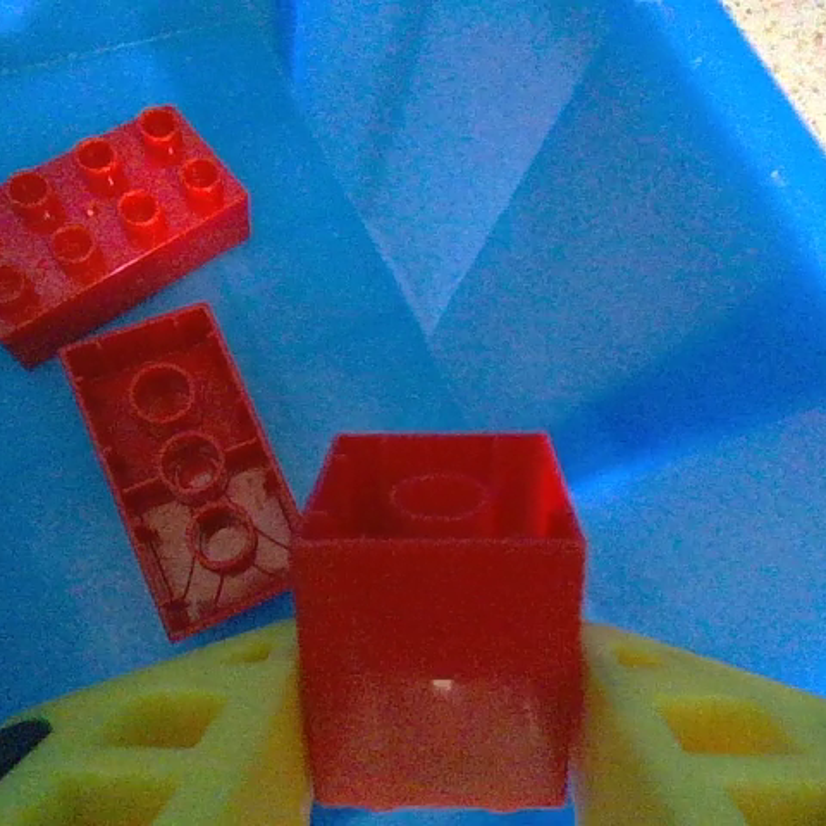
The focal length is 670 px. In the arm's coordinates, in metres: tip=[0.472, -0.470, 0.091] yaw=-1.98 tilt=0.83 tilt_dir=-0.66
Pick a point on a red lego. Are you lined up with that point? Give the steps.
Red lego: pixel (92, 231)
Spot straight below the gripper: (442, 658)
Error right in the picture ~ -0.068 m
Error up in the picture ~ 0.086 m
Picture right, in the arm's axes = (cos(yaw), sin(yaw)) = (cos(-1.98), sin(-1.98)) = (-0.398, -0.917)
Picture up, in the arm's axes = (-sin(yaw), cos(yaw)) = (0.917, -0.398)
Move = error right * picture right + error up * picture up = -0.068 * (-0.398, -0.917) + 0.086 * (0.917, -0.398) = (0.106, 0.028) m
Target = tip + move = (0.472, -0.470) + (0.106, 0.028) = (0.578, -0.442) m
Distance to move = sqrt(0.106**2 + 0.028**2) = 0.110 m
Lined up (within 0.02 m)? 0.110 >= 0.02, so no
